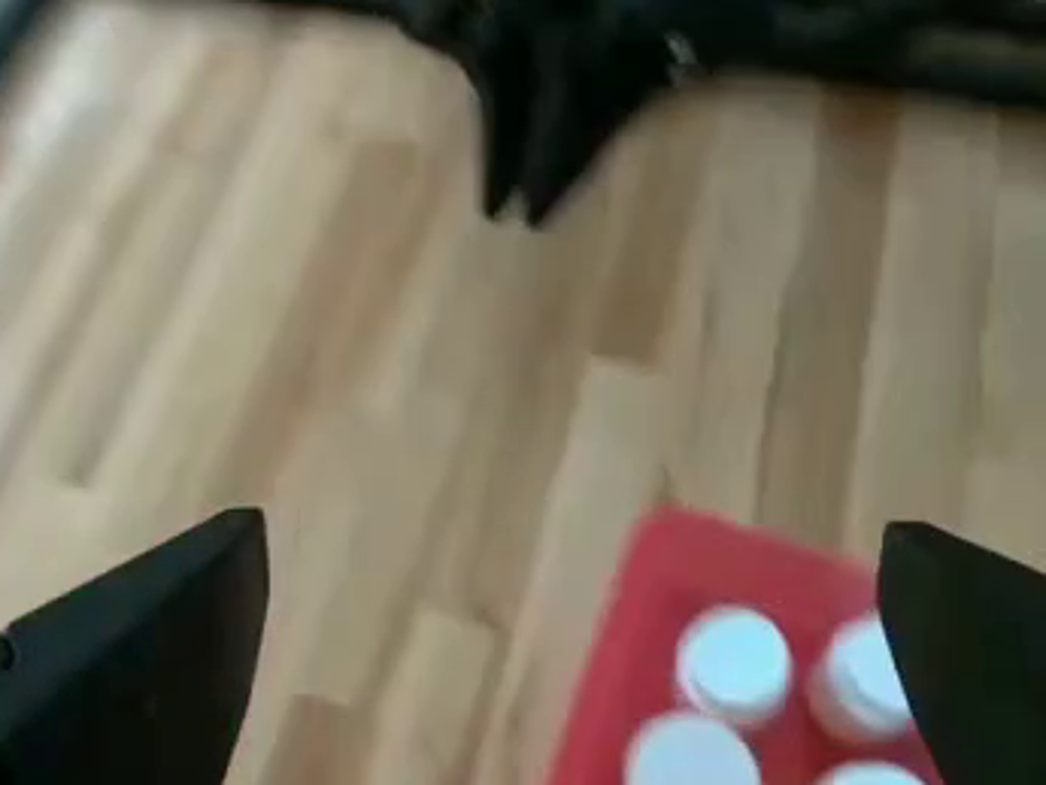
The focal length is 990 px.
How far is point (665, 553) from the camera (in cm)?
40.0
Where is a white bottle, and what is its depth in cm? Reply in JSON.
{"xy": [732, 650], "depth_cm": 36.1}
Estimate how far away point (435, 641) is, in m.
0.44
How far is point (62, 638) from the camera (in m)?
0.07
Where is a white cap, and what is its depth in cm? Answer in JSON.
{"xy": [692, 780], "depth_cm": 34.5}
